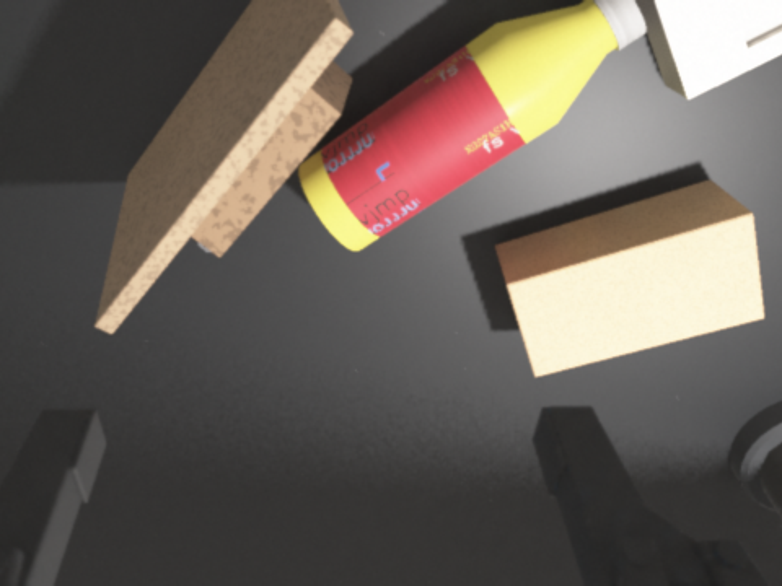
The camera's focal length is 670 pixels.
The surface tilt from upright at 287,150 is 90 deg.
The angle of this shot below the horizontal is 61 deg.
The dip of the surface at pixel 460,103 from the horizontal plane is 27 deg.
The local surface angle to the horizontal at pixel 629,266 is 0 deg.
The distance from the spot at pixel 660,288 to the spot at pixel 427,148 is 5.7 inches.
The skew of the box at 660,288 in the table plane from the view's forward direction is 69 deg.
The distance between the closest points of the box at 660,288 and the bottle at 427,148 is 2.2 inches.
